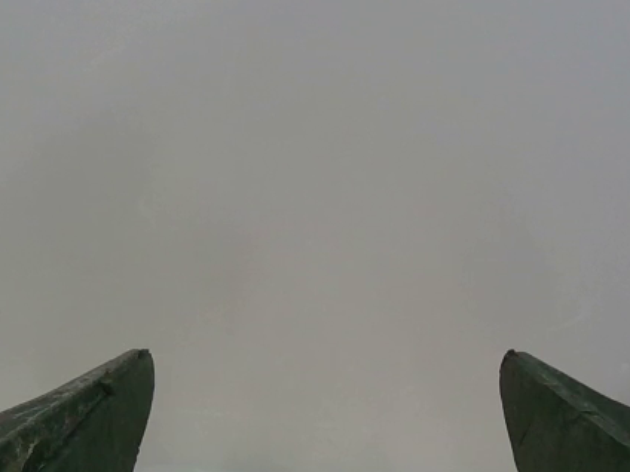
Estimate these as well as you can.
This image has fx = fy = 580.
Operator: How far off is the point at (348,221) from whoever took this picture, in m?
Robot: Its depth is about 0.421 m.
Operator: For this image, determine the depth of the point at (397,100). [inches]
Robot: Close to 14.5 in.
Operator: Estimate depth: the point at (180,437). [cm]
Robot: 55.7 cm from the camera.
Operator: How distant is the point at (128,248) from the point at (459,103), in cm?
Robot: Around 25.3 cm, point to point.
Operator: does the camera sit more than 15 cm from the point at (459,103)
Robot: Yes
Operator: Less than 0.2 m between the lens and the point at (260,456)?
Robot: No
